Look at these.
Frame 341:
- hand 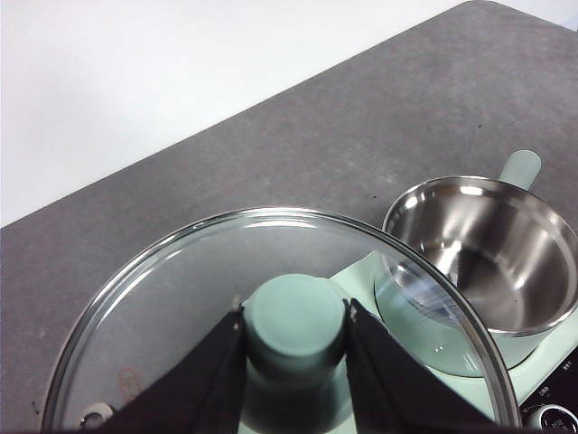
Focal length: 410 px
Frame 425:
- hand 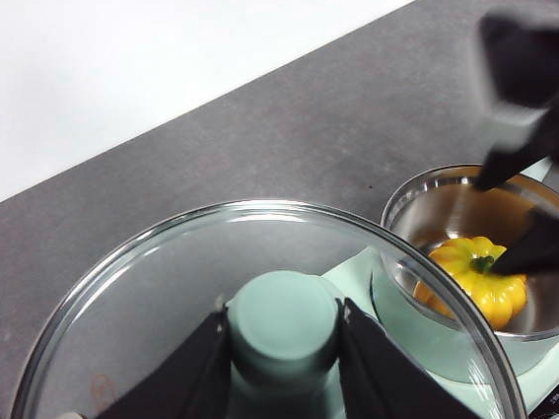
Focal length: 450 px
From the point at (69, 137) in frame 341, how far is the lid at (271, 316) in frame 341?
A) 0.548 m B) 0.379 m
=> A
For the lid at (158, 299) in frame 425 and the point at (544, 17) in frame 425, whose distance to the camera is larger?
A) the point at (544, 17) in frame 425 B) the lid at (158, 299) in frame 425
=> A
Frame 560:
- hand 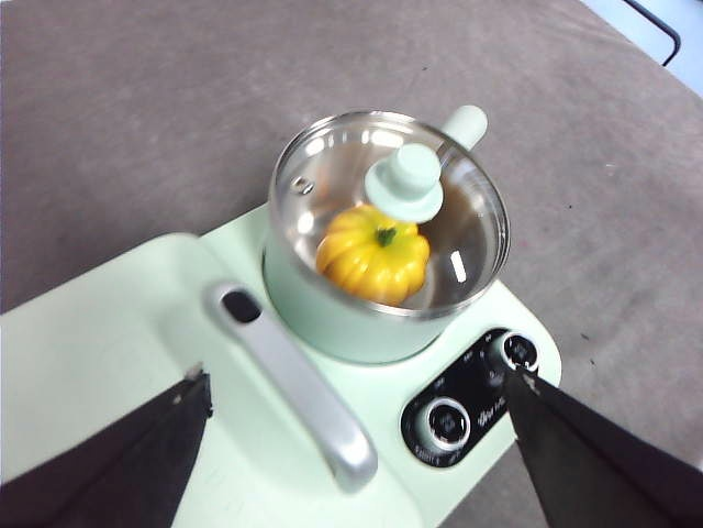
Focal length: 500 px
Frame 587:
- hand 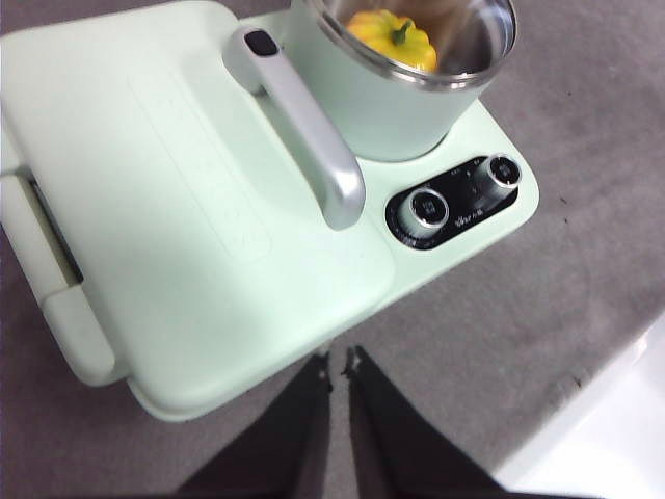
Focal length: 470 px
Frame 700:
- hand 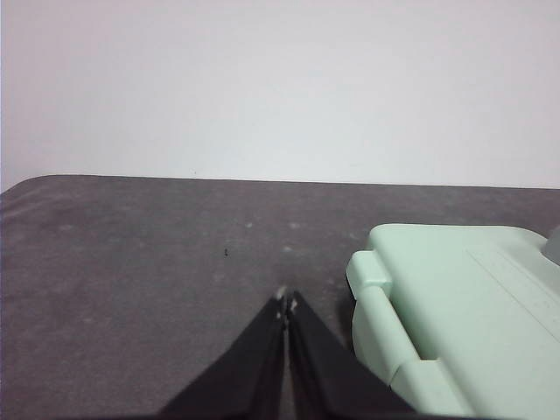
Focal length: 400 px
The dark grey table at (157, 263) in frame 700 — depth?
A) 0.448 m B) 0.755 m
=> A
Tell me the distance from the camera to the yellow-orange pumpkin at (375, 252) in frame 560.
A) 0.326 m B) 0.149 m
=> A
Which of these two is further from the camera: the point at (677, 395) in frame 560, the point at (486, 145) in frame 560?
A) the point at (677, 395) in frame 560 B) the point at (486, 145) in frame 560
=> B
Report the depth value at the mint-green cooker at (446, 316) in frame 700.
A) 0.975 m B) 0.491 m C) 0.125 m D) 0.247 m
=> D
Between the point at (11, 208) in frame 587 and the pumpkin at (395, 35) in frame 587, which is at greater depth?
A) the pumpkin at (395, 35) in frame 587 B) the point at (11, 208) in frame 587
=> A
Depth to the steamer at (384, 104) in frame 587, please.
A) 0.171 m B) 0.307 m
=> B
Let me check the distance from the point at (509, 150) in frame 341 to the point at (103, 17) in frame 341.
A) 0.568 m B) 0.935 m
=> A
